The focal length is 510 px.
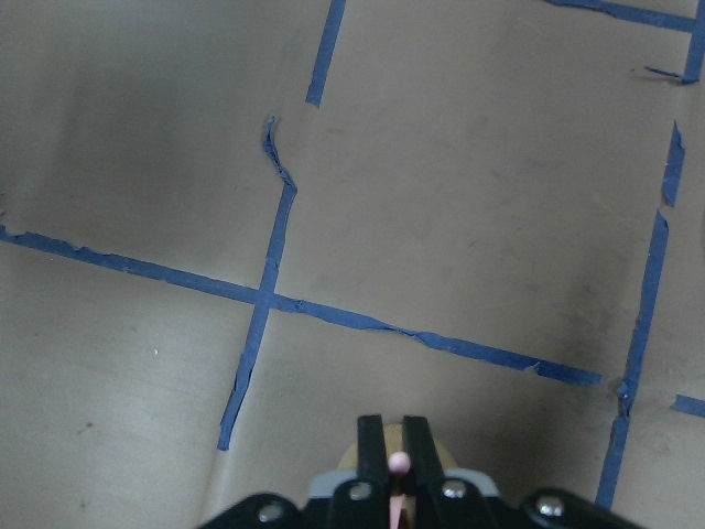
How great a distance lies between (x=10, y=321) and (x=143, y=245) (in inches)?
4.20

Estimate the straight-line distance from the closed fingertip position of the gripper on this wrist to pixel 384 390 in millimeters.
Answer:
168

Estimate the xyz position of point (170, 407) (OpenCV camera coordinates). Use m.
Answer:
(-0.124, 0.096, 0.335)

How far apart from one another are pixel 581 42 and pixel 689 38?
69 mm

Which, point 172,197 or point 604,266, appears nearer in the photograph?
point 604,266

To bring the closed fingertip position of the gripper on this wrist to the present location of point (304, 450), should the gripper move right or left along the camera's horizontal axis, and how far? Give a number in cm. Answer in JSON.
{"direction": "left", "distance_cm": 4.6}

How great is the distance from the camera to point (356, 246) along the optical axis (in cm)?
33.4

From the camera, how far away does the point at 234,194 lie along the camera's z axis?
34.2cm

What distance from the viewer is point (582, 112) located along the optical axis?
0.329 m

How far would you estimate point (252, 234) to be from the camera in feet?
1.113

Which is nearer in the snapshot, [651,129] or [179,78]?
[651,129]

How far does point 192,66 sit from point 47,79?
0.105 m

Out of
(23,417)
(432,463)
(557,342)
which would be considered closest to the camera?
(432,463)

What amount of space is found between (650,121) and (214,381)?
1.078 ft

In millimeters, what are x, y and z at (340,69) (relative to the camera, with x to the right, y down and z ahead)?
(-12, -129, 343)

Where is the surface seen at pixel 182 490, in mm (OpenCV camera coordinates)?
(-115, 149, 330)

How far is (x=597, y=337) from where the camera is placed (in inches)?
12.54

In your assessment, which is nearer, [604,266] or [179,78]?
[604,266]

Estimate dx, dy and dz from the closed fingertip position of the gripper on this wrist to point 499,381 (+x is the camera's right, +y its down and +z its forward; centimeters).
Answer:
(7.8, 1.6, 16.1)

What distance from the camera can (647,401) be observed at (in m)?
0.314

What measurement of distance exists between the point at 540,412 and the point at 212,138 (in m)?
0.279

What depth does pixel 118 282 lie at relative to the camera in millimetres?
343

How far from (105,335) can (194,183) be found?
11.8 cm

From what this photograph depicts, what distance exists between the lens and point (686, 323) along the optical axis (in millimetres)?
315

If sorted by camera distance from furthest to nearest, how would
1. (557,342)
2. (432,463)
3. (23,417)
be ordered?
1. (23,417)
2. (557,342)
3. (432,463)

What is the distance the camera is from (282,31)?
34.8cm

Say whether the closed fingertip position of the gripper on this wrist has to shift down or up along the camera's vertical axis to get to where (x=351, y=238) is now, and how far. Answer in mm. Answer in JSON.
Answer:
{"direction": "up", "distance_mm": 75}
